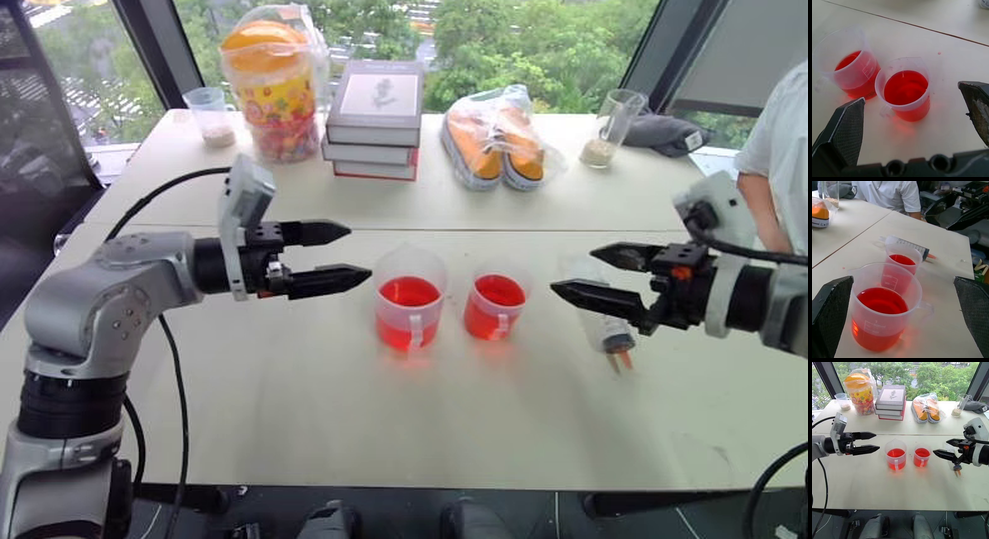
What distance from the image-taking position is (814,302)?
0.061 metres

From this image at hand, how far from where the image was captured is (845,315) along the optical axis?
0.080 metres

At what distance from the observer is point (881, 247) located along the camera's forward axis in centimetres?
41.3

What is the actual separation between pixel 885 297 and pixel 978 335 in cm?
17.7

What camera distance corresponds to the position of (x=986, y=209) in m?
0.255

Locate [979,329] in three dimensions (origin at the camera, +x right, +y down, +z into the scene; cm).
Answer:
(3.9, 3.0, 7.3)

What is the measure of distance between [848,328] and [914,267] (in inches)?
5.87

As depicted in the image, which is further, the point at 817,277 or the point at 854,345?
the point at 817,277

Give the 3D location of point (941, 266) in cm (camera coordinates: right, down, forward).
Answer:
(11.9, -0.9, 42.6)

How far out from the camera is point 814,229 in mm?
393

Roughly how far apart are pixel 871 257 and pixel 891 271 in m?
0.166

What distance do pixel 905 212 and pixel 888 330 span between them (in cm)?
91.9

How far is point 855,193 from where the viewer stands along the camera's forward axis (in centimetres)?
66.0

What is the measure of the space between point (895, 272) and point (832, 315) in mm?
157

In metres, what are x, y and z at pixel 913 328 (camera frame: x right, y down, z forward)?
(0.022, 0.101, 0.245)

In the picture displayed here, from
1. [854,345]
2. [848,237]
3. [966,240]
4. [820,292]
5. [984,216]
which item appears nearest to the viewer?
[820,292]

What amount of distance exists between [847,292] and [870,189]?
966 mm

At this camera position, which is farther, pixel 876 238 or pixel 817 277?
pixel 876 238

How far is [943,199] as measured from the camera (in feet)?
0.921

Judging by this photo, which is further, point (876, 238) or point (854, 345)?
point (876, 238)

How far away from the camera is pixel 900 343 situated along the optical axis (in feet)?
0.719

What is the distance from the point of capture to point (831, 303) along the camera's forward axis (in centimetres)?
6.4

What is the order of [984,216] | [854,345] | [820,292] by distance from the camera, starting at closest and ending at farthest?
1. [820,292]
2. [854,345]
3. [984,216]
